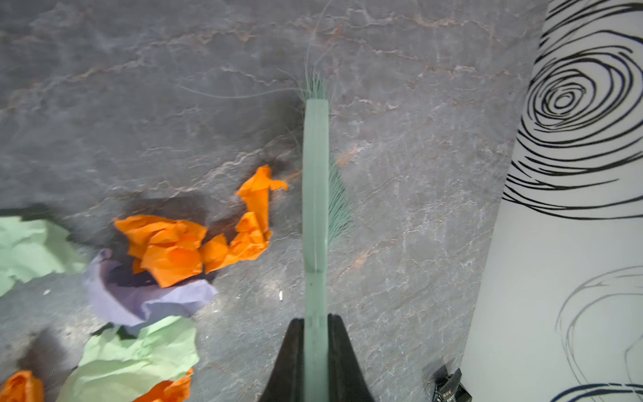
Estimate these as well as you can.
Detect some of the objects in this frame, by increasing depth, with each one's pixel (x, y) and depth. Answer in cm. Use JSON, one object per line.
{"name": "crumpled purple paper", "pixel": [128, 307], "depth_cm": 12.5}
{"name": "crumpled orange paper", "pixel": [168, 249], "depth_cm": 13.3}
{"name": "crumpled light green paper", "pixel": [111, 368], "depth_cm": 15.0}

